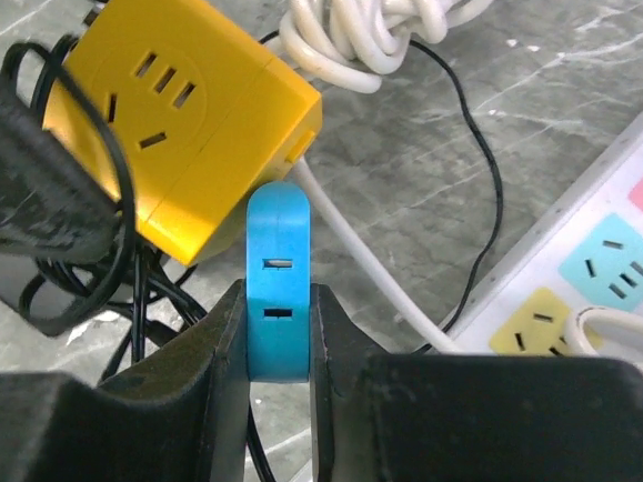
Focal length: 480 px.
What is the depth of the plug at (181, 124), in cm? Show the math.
Real span ≈ 5.9 cm
Edges: (78, 43), (259, 185)
Apparent span = √((259 - 78)² + (185 - 43)²) = 230 px
Depth = focal length × real span / apparent span = 480 × 5.9 / 230 = 12.3 cm
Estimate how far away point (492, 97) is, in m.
0.233
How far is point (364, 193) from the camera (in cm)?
23.6
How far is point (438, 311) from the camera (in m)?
0.232
